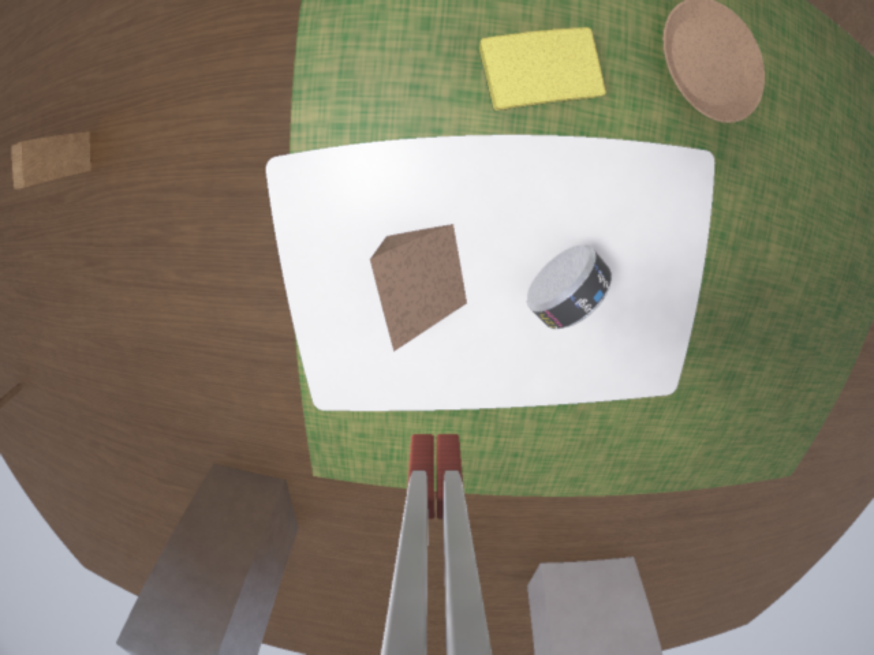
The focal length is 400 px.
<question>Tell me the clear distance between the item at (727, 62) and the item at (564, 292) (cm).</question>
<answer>approx. 19.2 cm</answer>
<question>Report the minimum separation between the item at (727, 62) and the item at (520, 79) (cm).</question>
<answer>approx. 8.2 cm</answer>
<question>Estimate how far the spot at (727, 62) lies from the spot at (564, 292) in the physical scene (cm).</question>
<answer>approx. 33.6 cm</answer>
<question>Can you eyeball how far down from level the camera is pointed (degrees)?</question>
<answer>approx. 64°</answer>
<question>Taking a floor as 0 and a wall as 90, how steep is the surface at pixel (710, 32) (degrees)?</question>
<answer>approx. 0°</answer>
